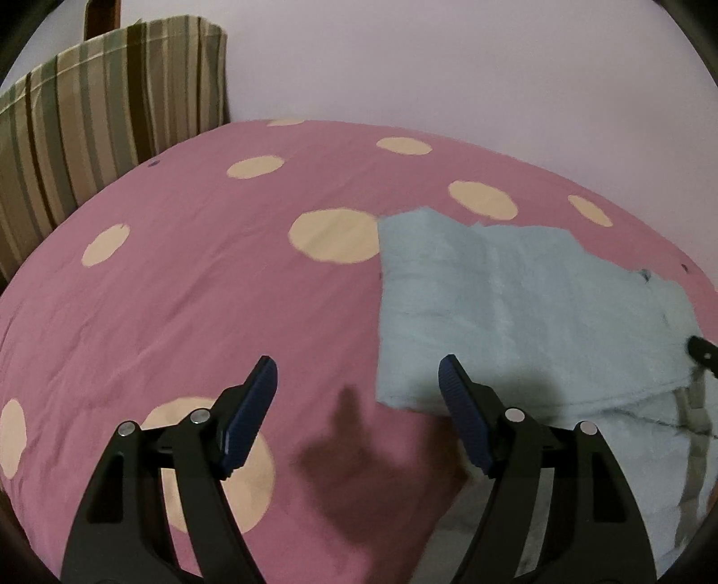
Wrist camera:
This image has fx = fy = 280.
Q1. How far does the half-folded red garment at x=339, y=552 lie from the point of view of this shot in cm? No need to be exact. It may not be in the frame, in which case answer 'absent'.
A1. absent

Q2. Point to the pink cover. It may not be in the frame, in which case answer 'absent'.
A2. x=202, y=279

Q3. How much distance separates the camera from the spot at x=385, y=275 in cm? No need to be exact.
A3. 22 cm

